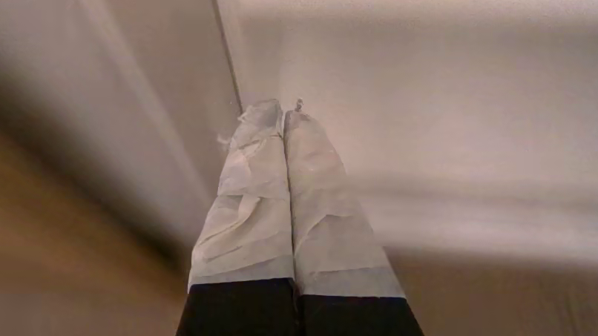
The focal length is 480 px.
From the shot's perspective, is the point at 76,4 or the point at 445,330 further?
the point at 445,330

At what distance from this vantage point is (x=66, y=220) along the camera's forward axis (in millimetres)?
392

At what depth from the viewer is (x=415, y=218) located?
82.0 centimetres

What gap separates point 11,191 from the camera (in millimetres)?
320

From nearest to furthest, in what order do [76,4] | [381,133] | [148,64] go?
[76,4] → [148,64] → [381,133]

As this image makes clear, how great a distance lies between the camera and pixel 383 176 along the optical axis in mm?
838

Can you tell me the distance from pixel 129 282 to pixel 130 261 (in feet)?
0.104

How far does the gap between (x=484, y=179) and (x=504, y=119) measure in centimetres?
10.5

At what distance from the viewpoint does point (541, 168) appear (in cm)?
84.9

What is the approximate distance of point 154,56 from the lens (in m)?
0.354

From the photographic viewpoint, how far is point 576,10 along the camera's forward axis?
0.425 metres

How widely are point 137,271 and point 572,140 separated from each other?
694 millimetres

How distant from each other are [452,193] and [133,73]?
62.5 centimetres

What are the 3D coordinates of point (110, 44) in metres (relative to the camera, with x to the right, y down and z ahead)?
(-0.125, -0.082, 0.304)

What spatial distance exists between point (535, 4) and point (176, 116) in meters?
0.321

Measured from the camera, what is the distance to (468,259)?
2.813 feet

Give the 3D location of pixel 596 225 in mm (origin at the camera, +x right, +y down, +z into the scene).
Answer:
(457, 87, 825)

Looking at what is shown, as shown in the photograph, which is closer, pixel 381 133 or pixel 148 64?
pixel 148 64

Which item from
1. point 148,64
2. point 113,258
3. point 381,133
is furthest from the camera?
point 381,133

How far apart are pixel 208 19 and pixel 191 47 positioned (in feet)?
0.131

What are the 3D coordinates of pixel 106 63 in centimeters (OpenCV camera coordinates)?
(-13.3, -7.2, 31.7)

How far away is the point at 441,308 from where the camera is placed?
829mm

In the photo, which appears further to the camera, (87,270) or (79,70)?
(87,270)
